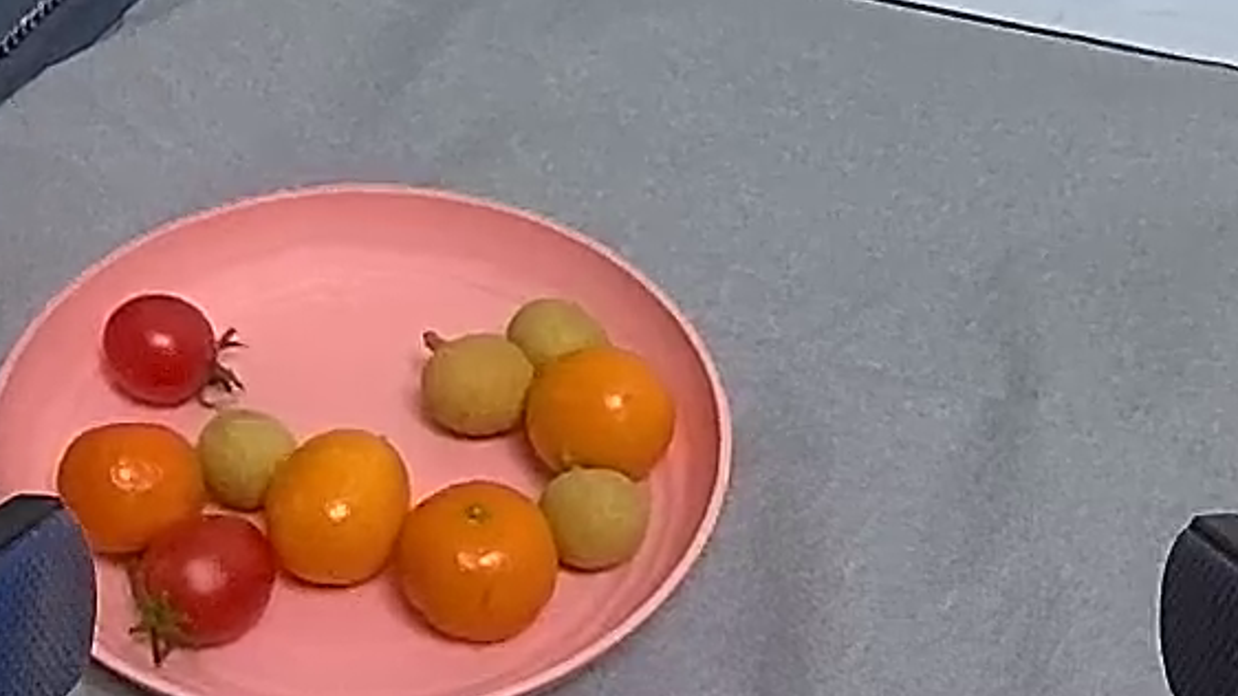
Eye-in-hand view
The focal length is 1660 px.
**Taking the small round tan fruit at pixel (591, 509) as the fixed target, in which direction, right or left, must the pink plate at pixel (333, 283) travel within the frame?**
right

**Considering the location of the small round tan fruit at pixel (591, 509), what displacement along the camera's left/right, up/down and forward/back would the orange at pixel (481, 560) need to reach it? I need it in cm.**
2.6 to the right / 0.7 up / 2.3 forward

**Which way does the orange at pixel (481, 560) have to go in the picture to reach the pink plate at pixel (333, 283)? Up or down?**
up

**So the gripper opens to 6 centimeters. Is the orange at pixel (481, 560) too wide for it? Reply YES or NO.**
NO.

